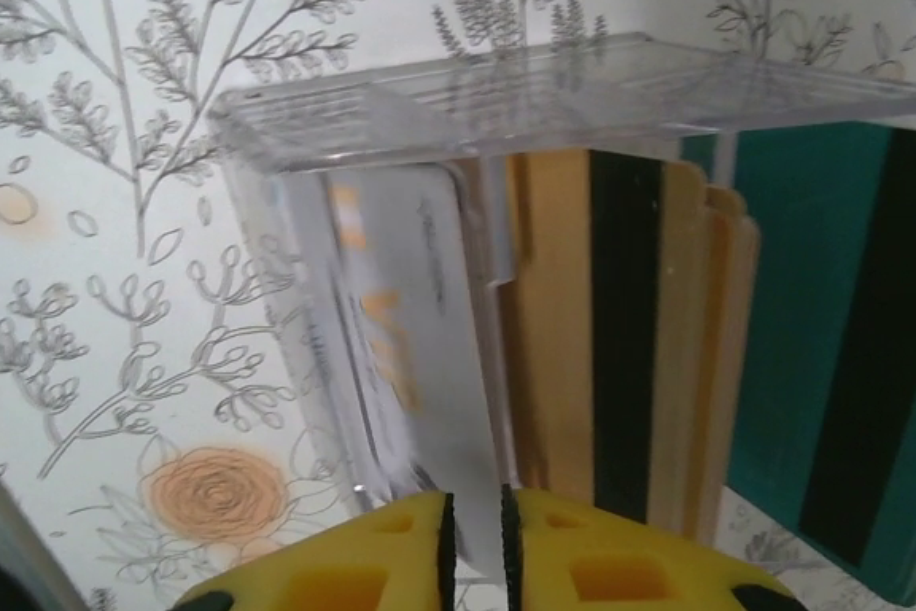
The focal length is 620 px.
Prompt: Please report the left/right offset of the yellow card at 555,333 from the gripper. Answer in centimeters. Tell me briefly.
Response: 1.5 cm right or so.

Prompt: Measured only along the gripper's pointing direction, how far away from the fingertips is the pale card at 406,333 (centimeters)? Tell me briefly.
Response: About 2.7 cm, forward only.

Prompt: Determine the vertical component, in the gripper camera image, of the pale card at 406,333's offset from the gripper's pointing line. Answer in centimeters. Tell me briefly.
Response: Estimate: 1.7 cm up.

